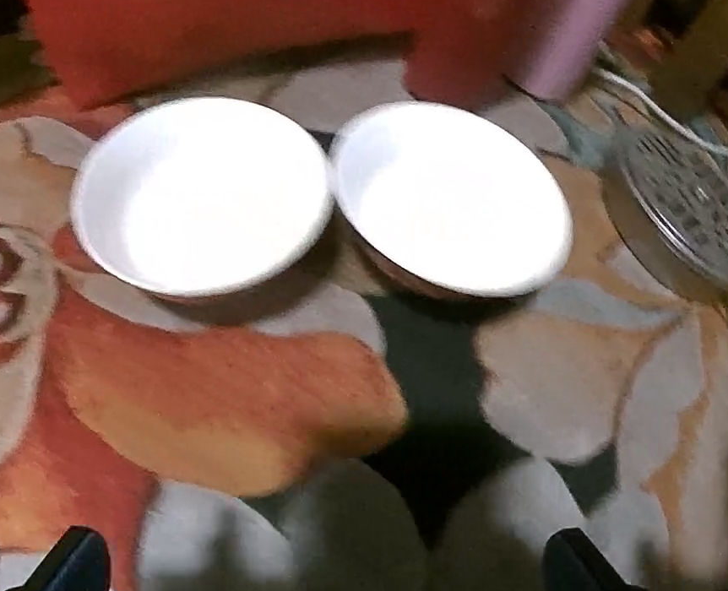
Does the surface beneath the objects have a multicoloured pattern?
Yes, it does.

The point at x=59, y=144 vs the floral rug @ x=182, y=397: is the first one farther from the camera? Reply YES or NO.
YES

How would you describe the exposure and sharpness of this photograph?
The image is somewhat blurry, and the brightest areas are overexposed.

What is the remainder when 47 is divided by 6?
The remainder is 5.

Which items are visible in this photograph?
Two white bowls, a patterned floral covering, a red object, a pinkish-purple object, a round metallic item with a perforated top, a white cable and dark gripper tips are visible.

